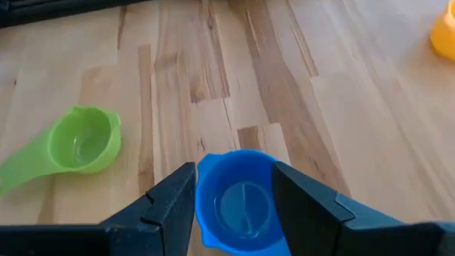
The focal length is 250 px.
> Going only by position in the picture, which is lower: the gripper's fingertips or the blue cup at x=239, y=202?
the blue cup at x=239, y=202
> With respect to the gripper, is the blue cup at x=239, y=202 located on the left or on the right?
right
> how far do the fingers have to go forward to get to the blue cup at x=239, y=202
9.1cm
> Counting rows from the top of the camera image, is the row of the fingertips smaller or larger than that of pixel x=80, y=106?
larger
